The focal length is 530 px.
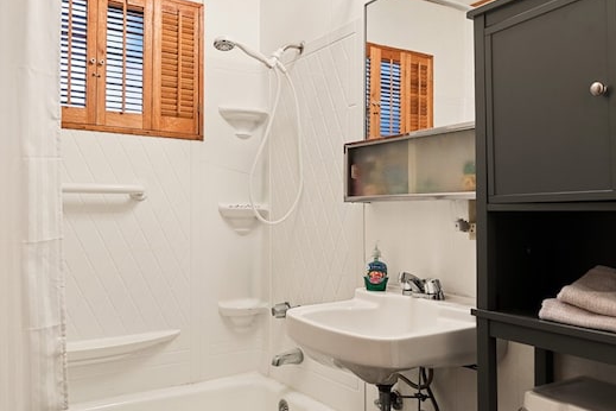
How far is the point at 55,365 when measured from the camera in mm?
1340

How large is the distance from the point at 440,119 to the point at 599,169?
2.56 feet

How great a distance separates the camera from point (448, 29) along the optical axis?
1796 mm

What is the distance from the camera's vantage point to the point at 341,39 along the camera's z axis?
90.3 inches

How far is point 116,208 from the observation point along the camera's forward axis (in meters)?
2.45

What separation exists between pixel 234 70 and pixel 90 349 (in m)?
1.53

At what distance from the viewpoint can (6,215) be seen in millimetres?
1307

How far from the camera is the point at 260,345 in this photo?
9.29 ft

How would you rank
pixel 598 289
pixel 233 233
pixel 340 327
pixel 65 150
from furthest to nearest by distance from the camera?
pixel 233 233
pixel 65 150
pixel 340 327
pixel 598 289

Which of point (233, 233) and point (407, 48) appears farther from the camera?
point (233, 233)

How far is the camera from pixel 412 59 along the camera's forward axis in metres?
1.92

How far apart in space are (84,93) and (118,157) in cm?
32

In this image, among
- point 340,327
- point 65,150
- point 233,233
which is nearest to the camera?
point 340,327

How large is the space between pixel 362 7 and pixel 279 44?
671mm

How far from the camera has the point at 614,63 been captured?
3.42ft

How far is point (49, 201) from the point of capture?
1.35 m

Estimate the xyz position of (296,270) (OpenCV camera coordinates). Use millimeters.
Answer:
(-58, 312, 2568)

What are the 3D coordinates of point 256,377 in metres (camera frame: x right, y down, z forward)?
(-0.26, 0.88, 2.74)

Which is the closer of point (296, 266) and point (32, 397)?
point (32, 397)

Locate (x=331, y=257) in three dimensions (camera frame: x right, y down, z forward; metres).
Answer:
(0.10, 0.23, 2.34)

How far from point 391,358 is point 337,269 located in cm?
93

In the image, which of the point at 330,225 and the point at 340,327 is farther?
the point at 330,225

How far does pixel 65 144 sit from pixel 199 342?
3.74 feet
